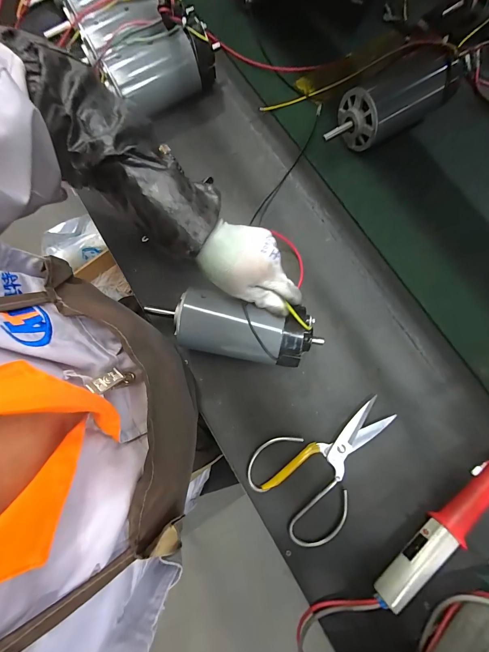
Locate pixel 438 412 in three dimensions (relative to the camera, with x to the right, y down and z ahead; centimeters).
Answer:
(25.4, 11.4, 37.1)

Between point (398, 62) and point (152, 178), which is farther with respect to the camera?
point (398, 62)

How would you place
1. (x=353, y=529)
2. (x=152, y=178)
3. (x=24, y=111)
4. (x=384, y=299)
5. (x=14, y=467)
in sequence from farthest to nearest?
(x=384, y=299), (x=353, y=529), (x=152, y=178), (x=24, y=111), (x=14, y=467)

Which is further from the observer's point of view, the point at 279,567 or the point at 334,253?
the point at 279,567

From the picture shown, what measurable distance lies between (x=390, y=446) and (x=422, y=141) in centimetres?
48.0

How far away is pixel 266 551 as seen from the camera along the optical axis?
3.122ft

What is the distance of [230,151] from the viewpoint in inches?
18.09

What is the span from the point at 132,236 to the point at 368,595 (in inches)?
21.99

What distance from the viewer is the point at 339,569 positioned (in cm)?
34.3

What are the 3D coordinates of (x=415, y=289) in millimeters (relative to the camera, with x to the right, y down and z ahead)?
(252, -53, 416)

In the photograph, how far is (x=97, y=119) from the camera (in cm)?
25.9

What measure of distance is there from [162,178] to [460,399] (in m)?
0.449

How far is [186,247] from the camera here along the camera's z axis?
29.5cm

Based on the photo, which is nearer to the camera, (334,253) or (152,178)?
(152,178)

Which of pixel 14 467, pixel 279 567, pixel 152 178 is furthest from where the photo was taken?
pixel 279 567

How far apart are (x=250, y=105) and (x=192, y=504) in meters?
0.677

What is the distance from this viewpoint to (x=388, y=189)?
1.474 feet

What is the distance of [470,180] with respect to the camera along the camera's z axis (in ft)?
1.495

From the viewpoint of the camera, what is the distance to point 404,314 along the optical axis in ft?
1.322

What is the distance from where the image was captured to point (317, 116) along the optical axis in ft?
1.525

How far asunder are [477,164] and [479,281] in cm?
20.1

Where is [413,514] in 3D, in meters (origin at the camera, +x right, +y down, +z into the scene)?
(0.211, 0.235, 0.355)

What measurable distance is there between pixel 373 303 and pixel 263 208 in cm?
22.1
